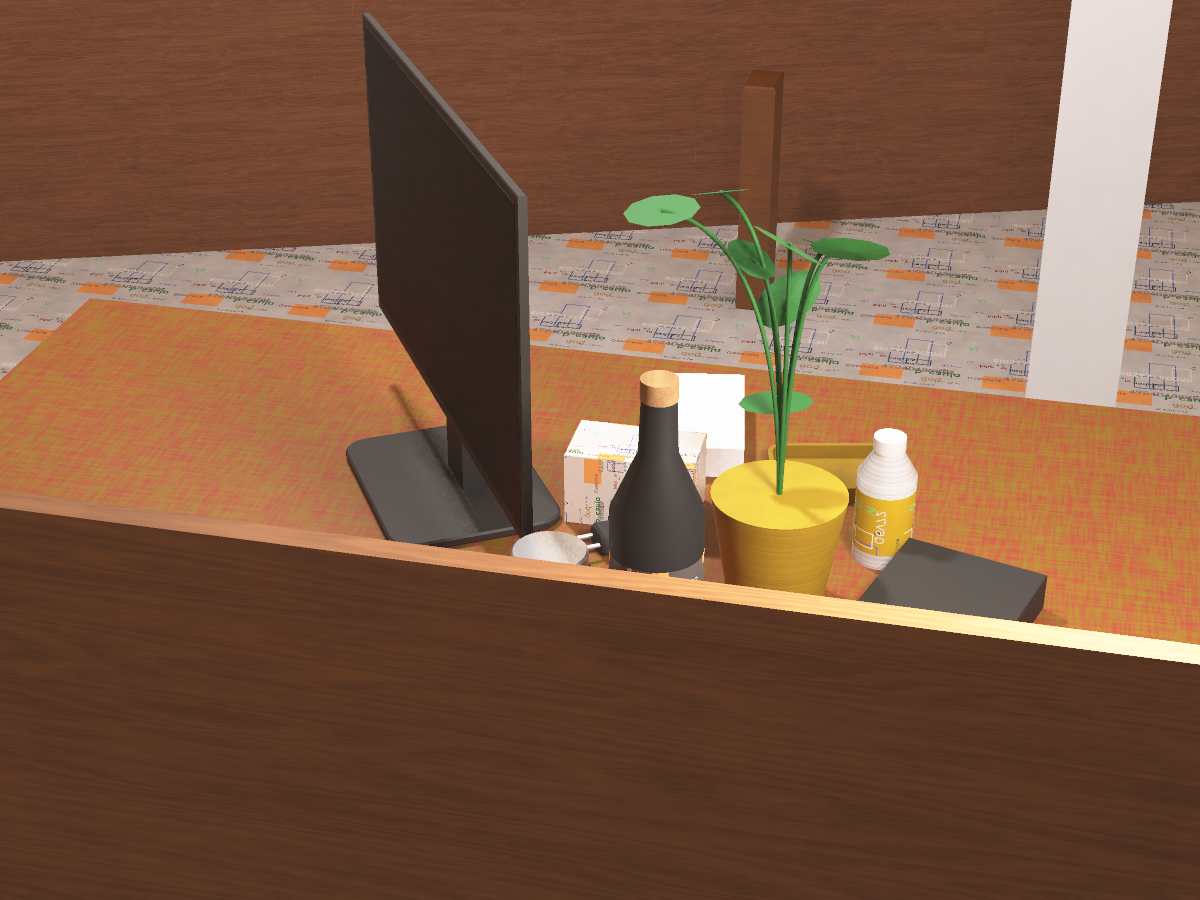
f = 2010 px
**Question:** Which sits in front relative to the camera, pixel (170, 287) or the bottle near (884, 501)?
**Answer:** It's the bottle near (884, 501).

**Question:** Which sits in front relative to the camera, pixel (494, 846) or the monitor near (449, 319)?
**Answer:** It's pixel (494, 846).

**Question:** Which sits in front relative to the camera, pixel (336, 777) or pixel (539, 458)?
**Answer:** It's pixel (336, 777).

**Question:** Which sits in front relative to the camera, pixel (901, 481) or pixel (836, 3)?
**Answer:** It's pixel (901, 481).

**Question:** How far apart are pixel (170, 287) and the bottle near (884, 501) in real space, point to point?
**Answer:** Roughly 9.9 feet.

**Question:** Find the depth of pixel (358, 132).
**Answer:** Roughly 15.2 feet from the viewpoint.

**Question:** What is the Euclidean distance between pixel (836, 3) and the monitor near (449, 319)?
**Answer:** My estimate is 9.8 feet.

